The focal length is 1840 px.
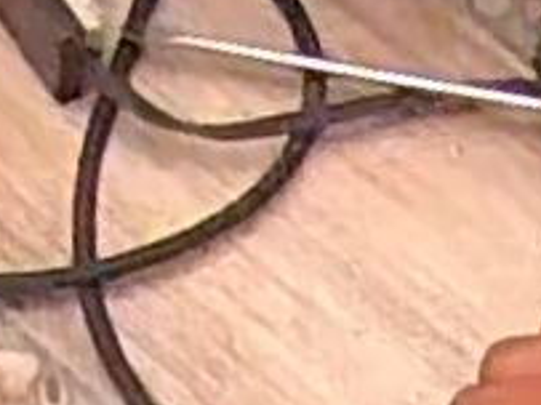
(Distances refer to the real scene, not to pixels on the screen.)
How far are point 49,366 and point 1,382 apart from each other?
0.017m

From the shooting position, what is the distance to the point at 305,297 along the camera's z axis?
0.609 m

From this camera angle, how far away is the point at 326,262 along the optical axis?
0.612 metres

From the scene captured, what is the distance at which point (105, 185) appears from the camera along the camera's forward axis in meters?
0.614

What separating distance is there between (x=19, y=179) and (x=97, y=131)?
0.109 feet

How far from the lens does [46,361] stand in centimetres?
60.0

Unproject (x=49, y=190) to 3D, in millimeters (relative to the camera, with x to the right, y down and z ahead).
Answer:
(-75, -4, 624)

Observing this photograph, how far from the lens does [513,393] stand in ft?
1.762

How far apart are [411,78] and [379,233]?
0.054 meters

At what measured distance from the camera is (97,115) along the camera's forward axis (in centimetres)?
61.8

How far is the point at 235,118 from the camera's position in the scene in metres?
0.618

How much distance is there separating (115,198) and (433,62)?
121mm

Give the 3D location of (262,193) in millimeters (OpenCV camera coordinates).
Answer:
(-3, -3, 614)

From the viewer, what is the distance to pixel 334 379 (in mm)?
600

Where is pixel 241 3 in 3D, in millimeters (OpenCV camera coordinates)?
(-10, -69, 640)

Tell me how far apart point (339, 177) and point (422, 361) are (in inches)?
2.66

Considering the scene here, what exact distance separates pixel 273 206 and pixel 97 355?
3.02 inches

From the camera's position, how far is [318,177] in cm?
61.7
